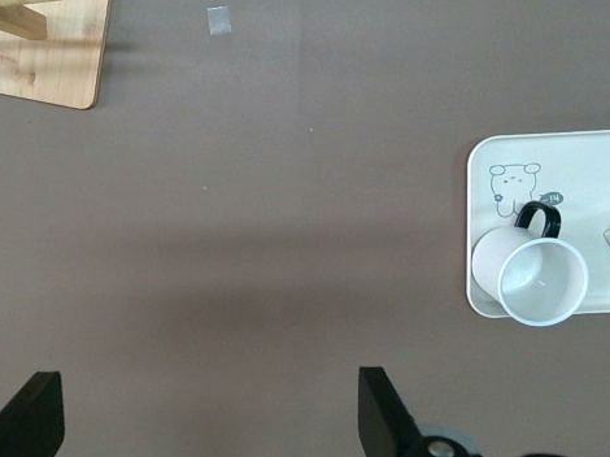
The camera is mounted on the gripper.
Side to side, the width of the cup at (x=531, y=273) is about 9 cm.
